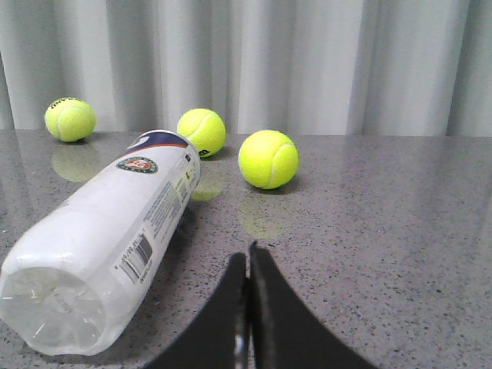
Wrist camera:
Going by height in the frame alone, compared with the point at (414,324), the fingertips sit higher.
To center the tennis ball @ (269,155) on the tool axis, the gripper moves 0.9 inches to the right and 1.9 inches down.
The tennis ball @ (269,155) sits 11.4 inches from the gripper's fingertips.
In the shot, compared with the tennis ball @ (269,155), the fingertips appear lower.
